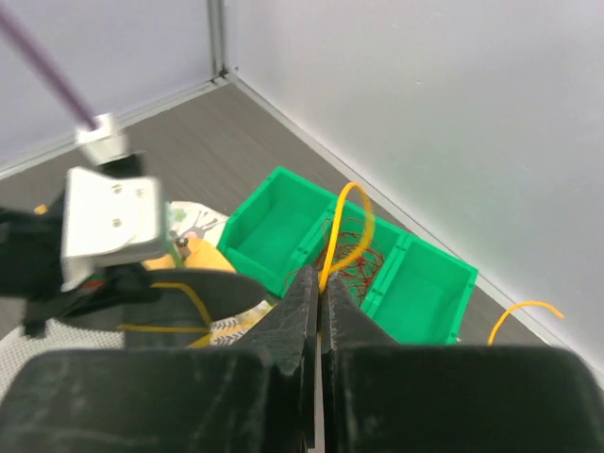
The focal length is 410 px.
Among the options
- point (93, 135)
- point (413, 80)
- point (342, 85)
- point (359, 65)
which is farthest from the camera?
point (342, 85)

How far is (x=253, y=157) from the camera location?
0.81 metres

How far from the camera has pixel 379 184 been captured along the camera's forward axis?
0.79m

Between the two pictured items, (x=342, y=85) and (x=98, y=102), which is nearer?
(x=342, y=85)

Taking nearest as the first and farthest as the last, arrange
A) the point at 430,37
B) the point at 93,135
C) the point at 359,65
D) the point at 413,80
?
the point at 93,135, the point at 430,37, the point at 413,80, the point at 359,65

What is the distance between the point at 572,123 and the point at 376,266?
1.131 ft

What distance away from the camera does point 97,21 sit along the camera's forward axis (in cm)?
74.2

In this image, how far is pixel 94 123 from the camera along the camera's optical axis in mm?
218

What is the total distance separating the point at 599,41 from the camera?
0.41 m

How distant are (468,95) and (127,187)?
49.6 cm

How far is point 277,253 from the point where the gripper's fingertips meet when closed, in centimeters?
53.5

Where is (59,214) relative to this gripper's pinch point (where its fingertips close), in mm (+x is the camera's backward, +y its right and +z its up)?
(-123, -162, 27)

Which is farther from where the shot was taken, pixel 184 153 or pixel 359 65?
pixel 184 153

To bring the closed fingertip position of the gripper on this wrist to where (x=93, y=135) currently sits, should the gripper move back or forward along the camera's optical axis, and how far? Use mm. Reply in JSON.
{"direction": "forward", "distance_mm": 67}

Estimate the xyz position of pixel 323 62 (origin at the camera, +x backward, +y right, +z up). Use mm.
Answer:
(-740, 40, 296)

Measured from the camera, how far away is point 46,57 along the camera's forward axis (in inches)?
28.56

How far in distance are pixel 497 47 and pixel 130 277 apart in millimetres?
492

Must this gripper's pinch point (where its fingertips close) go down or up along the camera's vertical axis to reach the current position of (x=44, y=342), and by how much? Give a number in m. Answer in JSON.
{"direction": "down", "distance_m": 0.119}

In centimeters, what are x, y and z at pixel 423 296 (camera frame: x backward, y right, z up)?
(-65.7, 20.0, -11.6)

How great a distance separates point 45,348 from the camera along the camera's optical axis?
499 mm

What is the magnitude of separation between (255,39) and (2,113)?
0.48m

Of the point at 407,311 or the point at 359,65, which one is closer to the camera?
the point at 407,311

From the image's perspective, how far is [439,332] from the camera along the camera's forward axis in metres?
0.59

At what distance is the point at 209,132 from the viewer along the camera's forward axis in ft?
2.74

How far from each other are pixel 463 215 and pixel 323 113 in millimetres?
340

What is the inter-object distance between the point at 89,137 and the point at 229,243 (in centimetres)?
42.9

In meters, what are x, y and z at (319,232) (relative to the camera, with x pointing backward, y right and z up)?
(-0.618, 0.028, -0.010)
